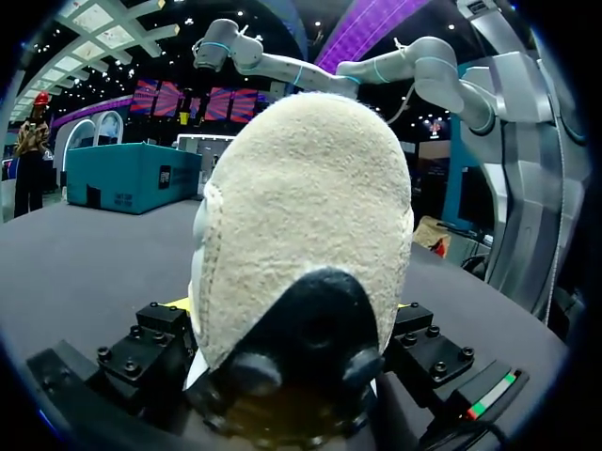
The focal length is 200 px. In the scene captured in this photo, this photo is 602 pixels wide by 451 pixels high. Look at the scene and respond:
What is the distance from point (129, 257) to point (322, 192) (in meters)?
0.22

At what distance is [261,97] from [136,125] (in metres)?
3.64

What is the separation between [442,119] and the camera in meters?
2.86

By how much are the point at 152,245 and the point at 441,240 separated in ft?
7.06

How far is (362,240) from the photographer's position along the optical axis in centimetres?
4.9

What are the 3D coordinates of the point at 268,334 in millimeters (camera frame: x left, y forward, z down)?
(6, 44, 27)

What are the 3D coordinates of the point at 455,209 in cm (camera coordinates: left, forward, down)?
(-190.0, 176.8, -18.9)

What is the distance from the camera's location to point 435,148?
3216 mm

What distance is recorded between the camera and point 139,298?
0.11m

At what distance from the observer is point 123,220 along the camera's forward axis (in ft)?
0.84

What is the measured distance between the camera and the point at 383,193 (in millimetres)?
50

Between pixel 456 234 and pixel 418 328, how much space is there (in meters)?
1.22

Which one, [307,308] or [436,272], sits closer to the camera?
[307,308]

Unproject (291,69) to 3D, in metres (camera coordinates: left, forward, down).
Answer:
(0.011, 0.536, -0.538)

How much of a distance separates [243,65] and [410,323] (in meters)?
0.73

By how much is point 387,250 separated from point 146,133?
614.3cm

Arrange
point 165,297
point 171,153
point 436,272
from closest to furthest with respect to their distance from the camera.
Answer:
point 165,297, point 436,272, point 171,153

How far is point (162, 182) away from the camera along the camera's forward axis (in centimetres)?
37.7

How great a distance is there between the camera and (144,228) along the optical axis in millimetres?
244

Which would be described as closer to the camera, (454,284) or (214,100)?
(454,284)

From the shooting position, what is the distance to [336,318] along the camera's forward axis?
4.5cm

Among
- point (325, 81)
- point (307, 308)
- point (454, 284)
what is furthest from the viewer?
point (325, 81)

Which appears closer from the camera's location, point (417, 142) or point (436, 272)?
point (436, 272)
